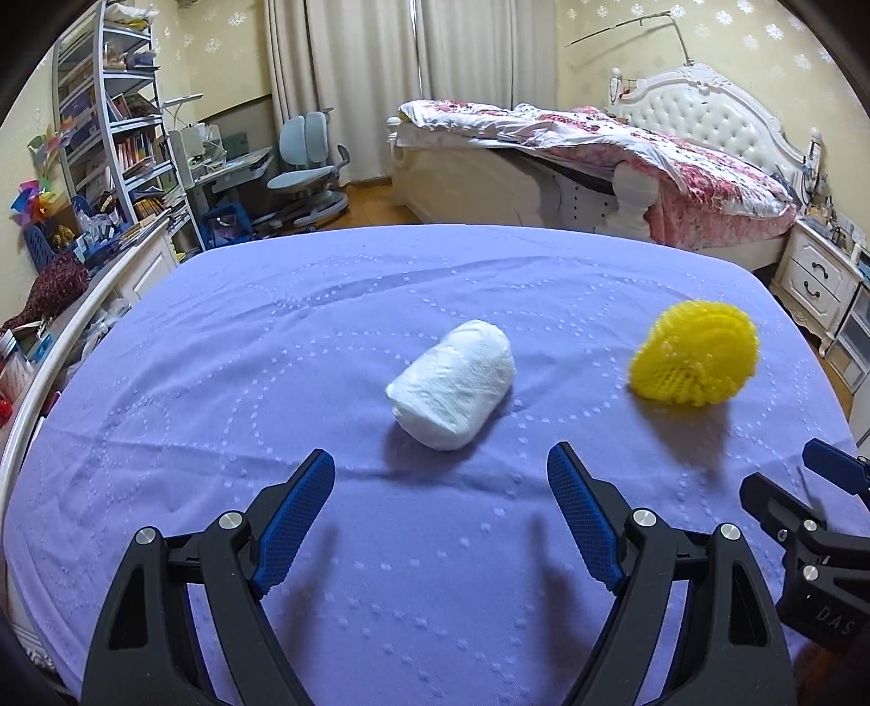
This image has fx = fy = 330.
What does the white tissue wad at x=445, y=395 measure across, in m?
Roughly 0.040 m.

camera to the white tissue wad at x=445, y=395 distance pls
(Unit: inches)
5.3 in, roughly.

